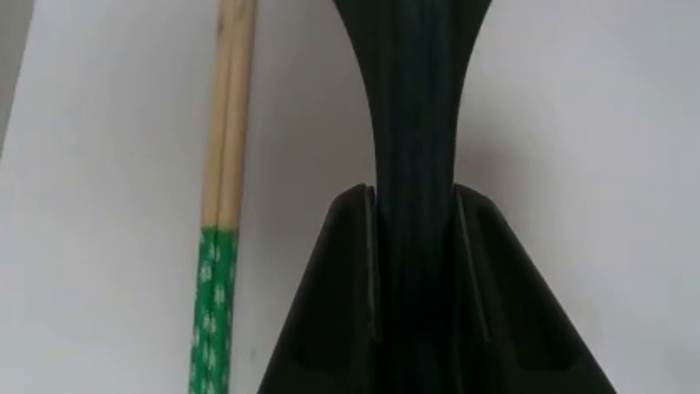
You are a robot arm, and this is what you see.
1. how far is pixel [402, 121] from pixel [553, 208] in real life
Answer in a sentence.
A string stretched from pixel [553, 208] to pixel [402, 121] would measure 11 cm.
2. Identify the one closer to the camera: pixel [4, 237] or pixel [463, 284]. Answer in a sentence.
Pixel [4, 237] and pixel [463, 284] differ in depth, and the closer of them is pixel [463, 284].
3. Pixel [402, 121] and pixel [213, 294]: which of them is farther from the lens? Answer in a sentence.
Of pixel [402, 121] and pixel [213, 294], the one farther from the camera is pixel [213, 294].
4. What distance separates pixel [648, 247] from the camera? Answer in a sentence.
The distance from the camera to pixel [648, 247] is 20 cm.
5. What's the distance to pixel [553, 208] from the camera position? Answer in a sentence.
Looking through the camera, pixel [553, 208] is about 21 cm away.
6. What distance separates pixel [124, 47] from the camera? Answer in a sentence.
Seen from the camera, pixel [124, 47] lies at a depth of 23 cm.
7. How far does pixel [4, 237] sit from pixel [124, 47]? Answer in a sentence.
The 3D distance between pixel [124, 47] and pixel [4, 237] comes to 9 cm.
